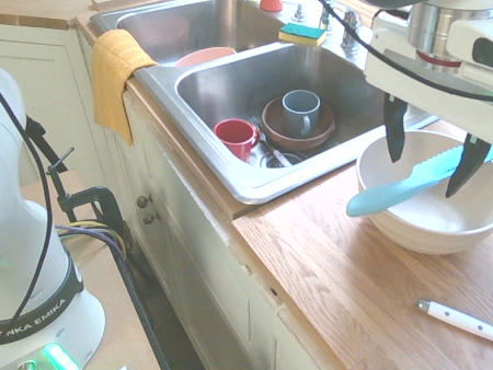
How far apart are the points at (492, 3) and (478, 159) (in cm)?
16.6
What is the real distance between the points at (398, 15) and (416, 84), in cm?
7.9
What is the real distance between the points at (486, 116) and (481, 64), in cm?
5.4
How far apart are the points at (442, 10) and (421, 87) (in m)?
0.100
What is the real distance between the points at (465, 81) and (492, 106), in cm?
3.5
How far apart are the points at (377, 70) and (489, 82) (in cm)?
13.5
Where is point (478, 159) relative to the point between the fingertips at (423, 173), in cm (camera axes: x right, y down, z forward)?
3.3, -2.3, -6.8
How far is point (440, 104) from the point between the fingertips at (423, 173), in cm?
11.2
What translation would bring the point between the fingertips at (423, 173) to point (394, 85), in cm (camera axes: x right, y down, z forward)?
-4.5, -10.4, -3.2
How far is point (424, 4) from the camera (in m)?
0.394
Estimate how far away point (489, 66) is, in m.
0.380
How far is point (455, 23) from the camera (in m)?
0.380
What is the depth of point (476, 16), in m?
0.375
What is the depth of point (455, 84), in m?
0.425
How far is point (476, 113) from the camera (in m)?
0.416
